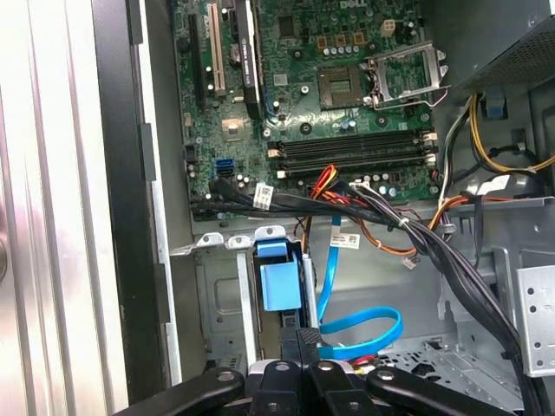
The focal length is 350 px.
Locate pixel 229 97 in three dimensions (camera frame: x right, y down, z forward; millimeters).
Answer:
(-45, -113, 339)

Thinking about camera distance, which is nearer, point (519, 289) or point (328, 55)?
point (519, 289)

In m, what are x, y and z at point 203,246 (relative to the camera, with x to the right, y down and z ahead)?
(-0.041, 0.020, 0.196)

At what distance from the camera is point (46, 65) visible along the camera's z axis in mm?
358

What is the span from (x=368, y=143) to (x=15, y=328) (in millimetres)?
404

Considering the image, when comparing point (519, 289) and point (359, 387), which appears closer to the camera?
point (359, 387)

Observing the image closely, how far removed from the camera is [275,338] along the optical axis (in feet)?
0.650

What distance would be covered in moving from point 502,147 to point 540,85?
0.235 ft

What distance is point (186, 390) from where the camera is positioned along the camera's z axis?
3.87 inches

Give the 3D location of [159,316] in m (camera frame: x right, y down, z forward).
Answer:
(-0.061, 0.055, 0.181)

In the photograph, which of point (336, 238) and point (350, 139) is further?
point (350, 139)

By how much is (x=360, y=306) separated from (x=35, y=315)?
1.096ft

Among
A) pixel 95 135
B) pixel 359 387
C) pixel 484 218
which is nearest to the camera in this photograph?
pixel 359 387

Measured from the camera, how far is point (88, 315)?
0.352 meters

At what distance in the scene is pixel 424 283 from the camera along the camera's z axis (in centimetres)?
35.0

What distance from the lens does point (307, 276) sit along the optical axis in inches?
8.13

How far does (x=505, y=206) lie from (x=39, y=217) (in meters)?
0.421

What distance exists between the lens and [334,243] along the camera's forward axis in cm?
29.5

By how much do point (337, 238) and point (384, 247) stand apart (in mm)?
64

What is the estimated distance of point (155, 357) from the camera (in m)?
0.176

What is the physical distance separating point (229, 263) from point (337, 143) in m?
0.160

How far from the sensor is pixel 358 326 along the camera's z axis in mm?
347

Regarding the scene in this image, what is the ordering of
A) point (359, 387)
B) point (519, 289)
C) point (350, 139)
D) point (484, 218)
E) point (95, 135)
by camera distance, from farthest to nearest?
point (95, 135)
point (350, 139)
point (484, 218)
point (519, 289)
point (359, 387)
